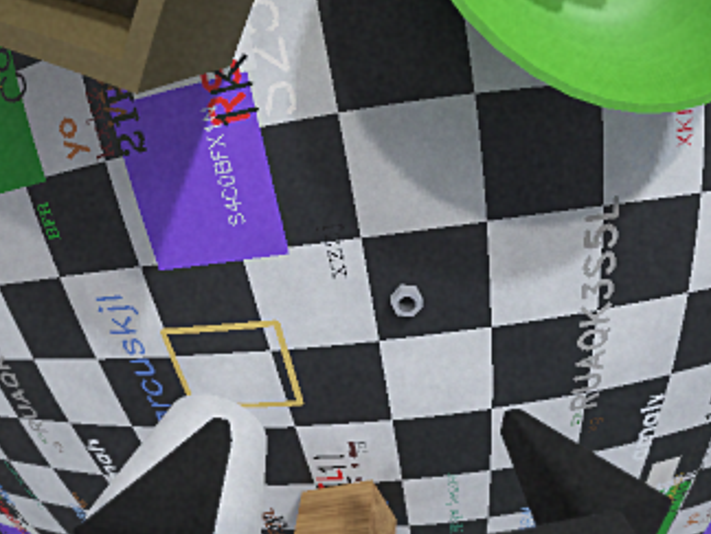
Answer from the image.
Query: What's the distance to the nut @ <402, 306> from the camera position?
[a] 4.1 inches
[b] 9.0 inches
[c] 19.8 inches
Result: [b]
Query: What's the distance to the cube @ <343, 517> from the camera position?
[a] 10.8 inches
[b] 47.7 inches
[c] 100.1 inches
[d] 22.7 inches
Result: [a]
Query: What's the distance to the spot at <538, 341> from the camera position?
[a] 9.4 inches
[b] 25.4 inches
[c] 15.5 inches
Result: [a]
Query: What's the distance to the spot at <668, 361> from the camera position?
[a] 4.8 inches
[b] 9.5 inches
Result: [b]
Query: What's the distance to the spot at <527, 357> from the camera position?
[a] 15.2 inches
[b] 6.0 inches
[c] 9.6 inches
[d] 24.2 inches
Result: [c]
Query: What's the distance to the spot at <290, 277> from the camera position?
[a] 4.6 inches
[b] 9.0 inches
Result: [b]
